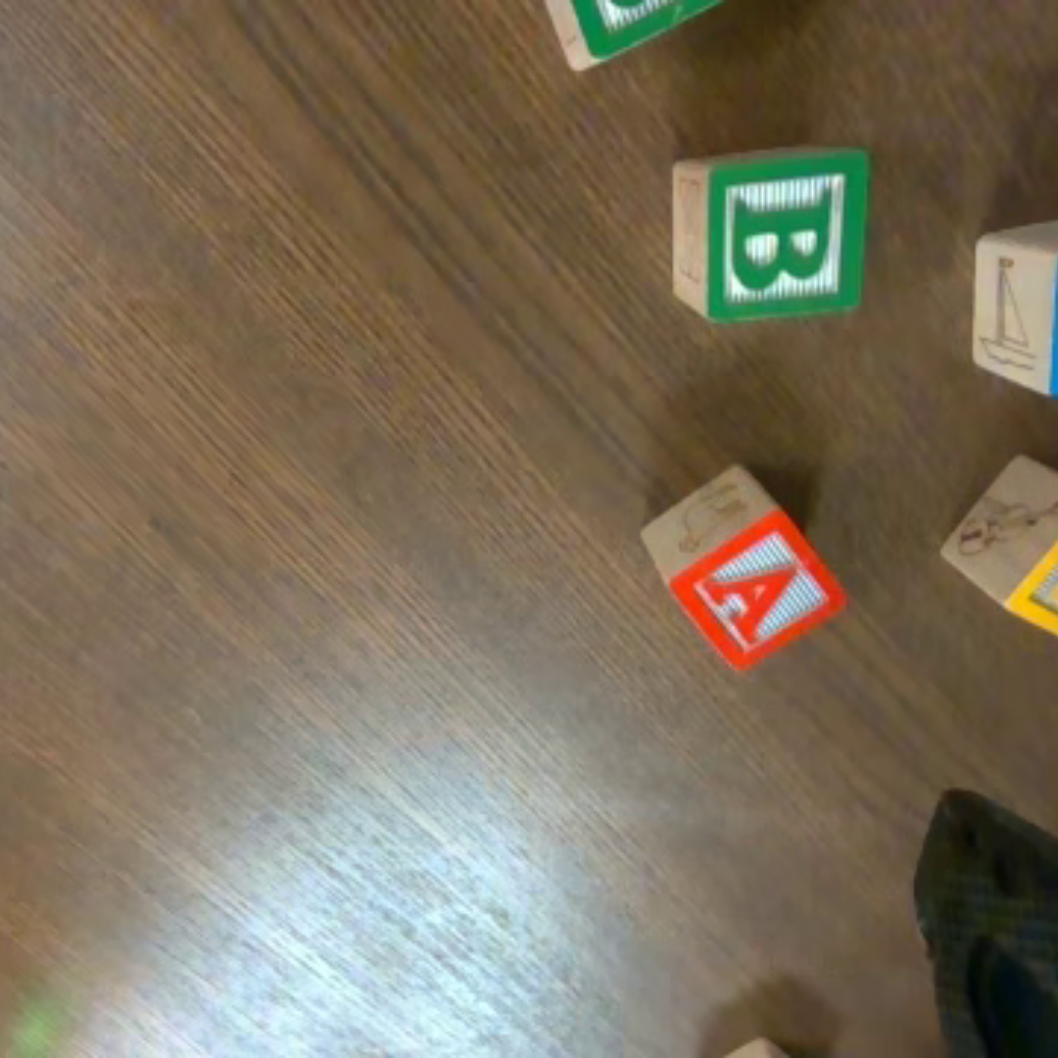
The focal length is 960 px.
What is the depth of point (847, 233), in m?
0.18
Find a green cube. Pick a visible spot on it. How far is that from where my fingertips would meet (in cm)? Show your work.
Where the fingertips would meet: pixel (380, 868), depth ≈ 9.5 cm
Green cube: pixel (771, 207), depth ≈ 18.3 cm
Ahead = object depth - fingertip depth = 18.3 - 9.5 = 8.8 cm
Right of the fingertips ≈ 7.5 cm
Down from the fingertips ≈ -9.6 cm
Straight-line distance = √(ahead² + right² + down²) = √(8.8² + 7.5² + (-9.6)²) = 15.0 cm
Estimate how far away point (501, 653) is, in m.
0.26
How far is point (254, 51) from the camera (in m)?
0.20
